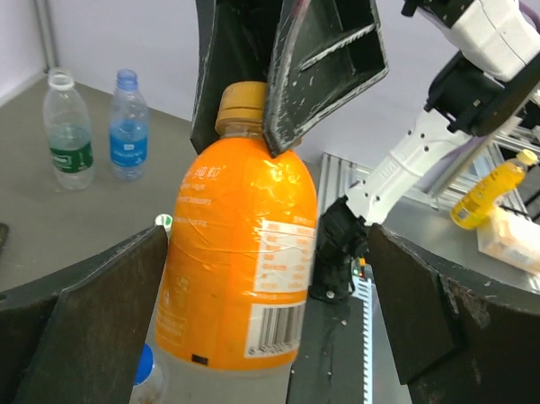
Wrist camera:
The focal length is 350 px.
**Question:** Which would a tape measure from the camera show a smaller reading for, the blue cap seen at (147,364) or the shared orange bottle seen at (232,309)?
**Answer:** The shared orange bottle

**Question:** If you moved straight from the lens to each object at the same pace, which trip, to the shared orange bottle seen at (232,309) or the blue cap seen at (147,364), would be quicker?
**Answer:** The shared orange bottle

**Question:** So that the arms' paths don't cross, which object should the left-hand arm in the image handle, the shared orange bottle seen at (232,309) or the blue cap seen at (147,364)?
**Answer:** The blue cap

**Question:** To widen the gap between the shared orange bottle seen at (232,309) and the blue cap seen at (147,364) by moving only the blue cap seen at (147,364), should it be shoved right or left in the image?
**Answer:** Left

